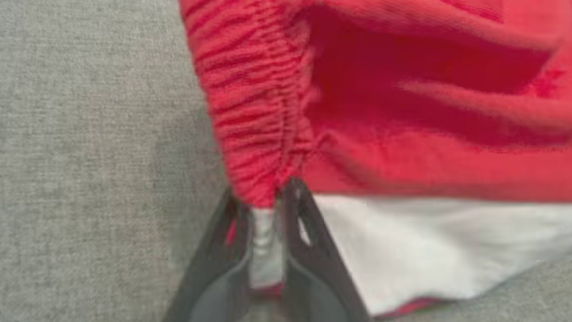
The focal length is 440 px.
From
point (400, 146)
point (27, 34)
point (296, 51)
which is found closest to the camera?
point (296, 51)

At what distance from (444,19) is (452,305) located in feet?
0.271

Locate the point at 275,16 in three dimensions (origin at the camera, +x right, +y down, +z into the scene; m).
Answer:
(-0.002, -0.029, 0.086)

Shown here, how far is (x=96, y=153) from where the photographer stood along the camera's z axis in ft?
0.404

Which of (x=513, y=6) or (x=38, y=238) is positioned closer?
(x=38, y=238)

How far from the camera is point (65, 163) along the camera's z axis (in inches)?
4.65

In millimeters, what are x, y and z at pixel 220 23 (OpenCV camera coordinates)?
(-13, -28, 87)

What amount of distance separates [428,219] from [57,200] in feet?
0.327

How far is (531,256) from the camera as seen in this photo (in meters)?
0.125

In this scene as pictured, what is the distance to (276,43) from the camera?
8.7 cm

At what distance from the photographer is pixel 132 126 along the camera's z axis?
13.3cm

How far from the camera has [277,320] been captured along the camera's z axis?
0.111 meters

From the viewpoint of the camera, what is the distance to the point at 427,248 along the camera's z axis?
118mm

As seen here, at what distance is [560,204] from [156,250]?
0.112m

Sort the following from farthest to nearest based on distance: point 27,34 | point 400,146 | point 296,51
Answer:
point 27,34, point 400,146, point 296,51

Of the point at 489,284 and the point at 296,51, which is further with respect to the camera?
the point at 489,284

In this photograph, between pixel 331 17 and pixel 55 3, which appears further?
pixel 55 3

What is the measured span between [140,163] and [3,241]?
4.1 centimetres

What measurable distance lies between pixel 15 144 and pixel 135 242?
4.6 centimetres

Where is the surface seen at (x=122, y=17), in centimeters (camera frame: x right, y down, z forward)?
(-6.3, -5.6, 16.4)

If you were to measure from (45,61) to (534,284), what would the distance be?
178mm

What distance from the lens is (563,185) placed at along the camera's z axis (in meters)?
0.121

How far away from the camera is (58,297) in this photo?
3.84 inches
